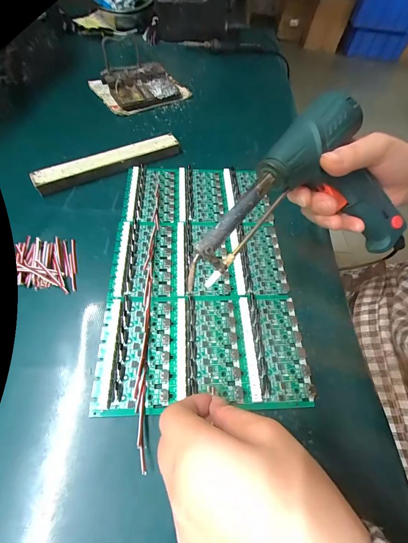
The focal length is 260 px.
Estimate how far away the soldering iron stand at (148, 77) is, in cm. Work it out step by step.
Edge pixels: (103, 37), (170, 103)
Actual size ≈ 17.1 cm
Size in pixels = √((170 - 103)² + (103 - 37)²) = 94 px
Distance = focal length · actual size / size in pixels = 260 · 17.1 / 94 = 47.3 cm
